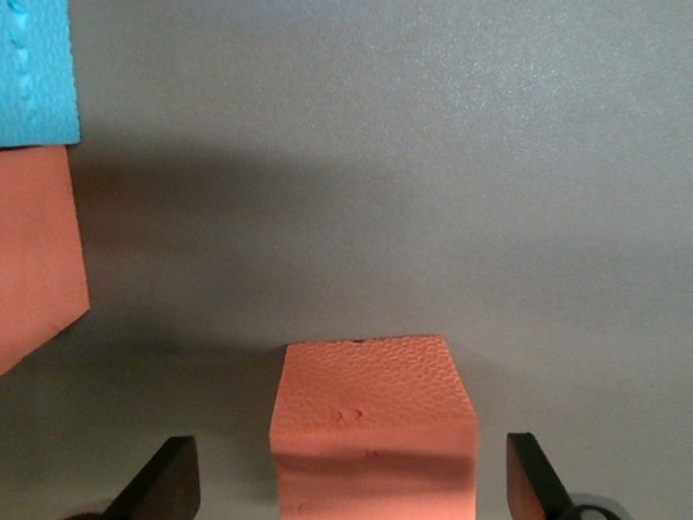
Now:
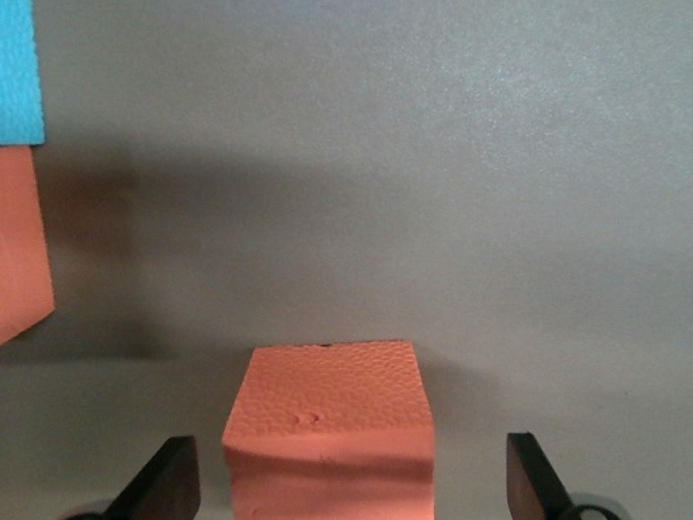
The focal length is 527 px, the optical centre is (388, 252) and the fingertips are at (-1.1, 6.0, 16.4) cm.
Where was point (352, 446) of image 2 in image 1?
[397, 441]
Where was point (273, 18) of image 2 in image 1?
[307, 15]
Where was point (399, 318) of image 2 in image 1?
[430, 313]
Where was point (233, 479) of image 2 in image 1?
[279, 475]
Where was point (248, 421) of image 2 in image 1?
[293, 417]
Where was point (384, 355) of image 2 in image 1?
[418, 350]
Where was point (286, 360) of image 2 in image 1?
[321, 356]
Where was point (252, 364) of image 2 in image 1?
[288, 360]
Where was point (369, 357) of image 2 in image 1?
[403, 353]
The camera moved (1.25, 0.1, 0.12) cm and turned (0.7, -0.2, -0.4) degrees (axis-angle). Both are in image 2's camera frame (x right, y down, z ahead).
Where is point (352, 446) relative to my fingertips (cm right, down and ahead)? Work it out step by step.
Match in image 1: (397, 441)
Lens distortion: small
Without the rotation = (397, 441) rotated by (-0.7, 0.2, 0.4) degrees = (398, 448)
Parallax in x = 398 − 352 = 46 px
Pixels from centre = 398 − 388 = 10 px
Depth = (focal length × move right − pixels from centre × move ahead) / parallax = (527 × 1.25 − 10 × 0.12) / 46 = (658.75 − 1.2) / 46 = 657.55 / 46 = 14.3 cm
Right of the camera = (x − centre x) × depth / focal length = (352 − 388) × 14.3 / 527 = -1.0 cm
Down from the camera = (y − centre y) × depth / focal length = (446 − 252) × 14.3 / 527 = 5.3 cm
From the fingertips = (right, down, depth) − fingertips = (-1.0, 5.3, 14.3) − (-1.1, 6.0, 16.4) = (0.1, -0.7, -2.1) cm
Between the fingers? yes
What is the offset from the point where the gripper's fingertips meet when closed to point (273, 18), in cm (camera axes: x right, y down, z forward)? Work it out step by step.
Match in image 1: (307, 15)
Lens distortion: small
Without the rotation = (307, 15) rotated by (-0.7, 0.2, 0.4) degrees = (311, 22)
Parallax in x = 311 − 273 = 38 px
Pixels from centre = 311 − 388 = -77 px
Depth = (focal length × move right − pixels from centre × move ahead) / parallax = (527 × 1.25 − (-77) × 0.12) / 38 = (658.75 − (-9.24)) / 38 = 667.99 / 38 = 17.6 cm
Right of the camera = (x − centre x) × depth / focal length = (273 − 388) × 17.6 / 527 = -3.8 cm
Down from the camera = (y − centre y) × depth / focal length = (18 − 252) × 17.6 / 527 = -7.8 cm
From the fingertips = (right, down, depth) − fingertips = (-3.8, -7.8, 17.6) − (-1.1, 6.0, 16.4) = (-2.7, -13.8, 1.2) cm
Between the fingers? no
